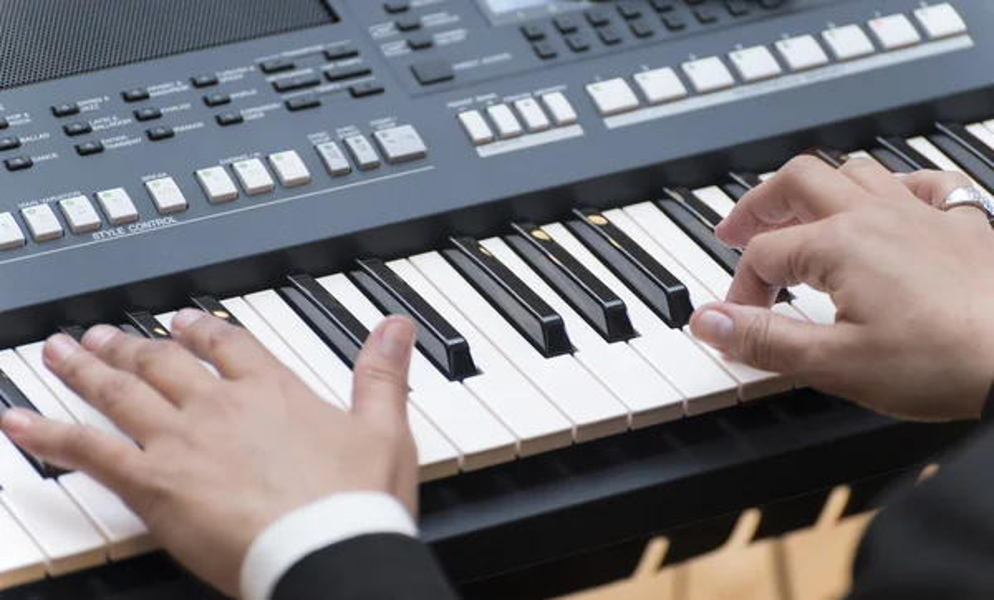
> In the real world, how long is the row of buttons at column 512, row 121 (mm)? Return JSON.
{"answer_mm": 50}
> Give me the range from the camera to the white piano key at column 530, row 362. Answer in mm. Return JSON.
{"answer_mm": 940}
> Give me the range from the camera to the row of buttons at column 512, row 121. Answer in mm. Return JSON.
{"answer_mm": 1034}
> Straight-line distance, the black piano key at column 633, row 267 to the row of buttons at column 512, row 121 (mm)? Return JSON.
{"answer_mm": 89}
